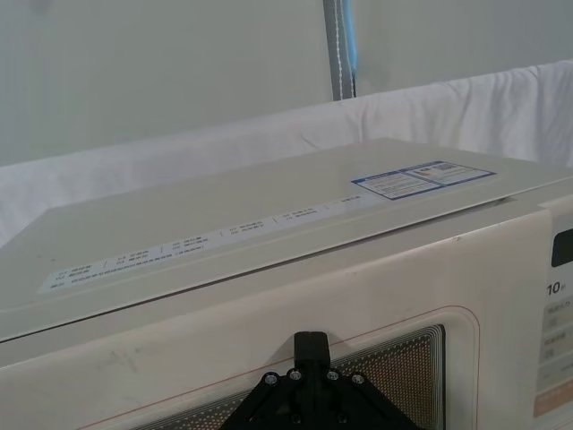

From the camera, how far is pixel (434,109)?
57.8 centimetres
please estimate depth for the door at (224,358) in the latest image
17.1 centimetres
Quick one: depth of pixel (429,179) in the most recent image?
27.9 centimetres
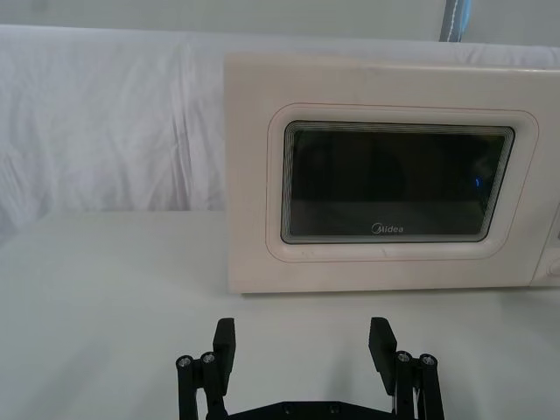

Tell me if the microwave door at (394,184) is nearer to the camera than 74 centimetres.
yes
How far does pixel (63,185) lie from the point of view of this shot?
65.0 centimetres
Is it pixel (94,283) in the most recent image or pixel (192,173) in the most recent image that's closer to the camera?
pixel (94,283) in the most recent image
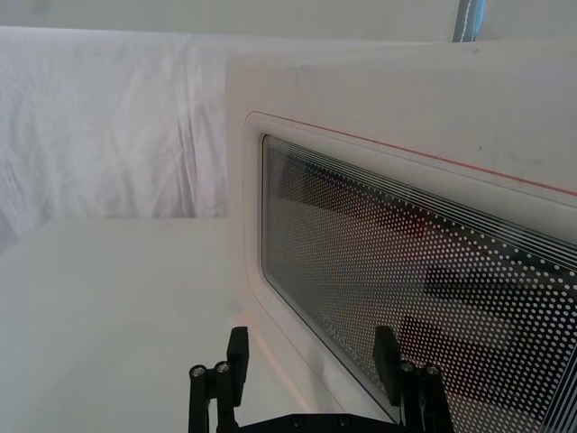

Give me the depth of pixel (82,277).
45.1 centimetres
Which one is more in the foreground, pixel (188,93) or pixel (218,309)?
pixel (218,309)
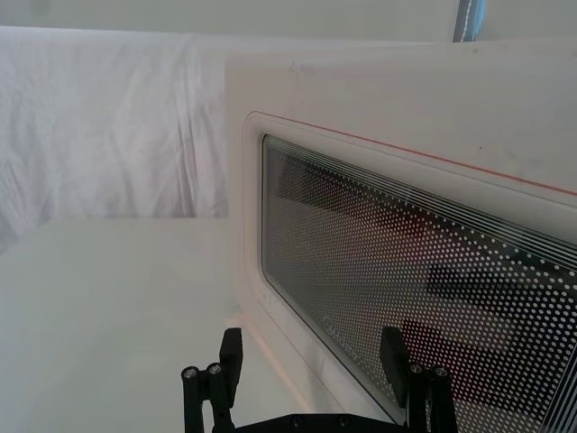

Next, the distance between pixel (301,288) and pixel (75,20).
83.2 centimetres
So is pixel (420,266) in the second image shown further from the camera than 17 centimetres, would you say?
yes
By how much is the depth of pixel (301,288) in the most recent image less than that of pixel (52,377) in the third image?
4.4 centimetres
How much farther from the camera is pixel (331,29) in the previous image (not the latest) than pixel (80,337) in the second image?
49.2 centimetres
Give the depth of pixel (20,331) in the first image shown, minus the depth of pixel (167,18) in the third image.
-62.2 centimetres
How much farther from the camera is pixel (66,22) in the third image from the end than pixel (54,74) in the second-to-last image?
17.8 centimetres
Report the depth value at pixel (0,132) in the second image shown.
60.6 centimetres
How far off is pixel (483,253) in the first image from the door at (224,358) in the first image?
14.8 centimetres
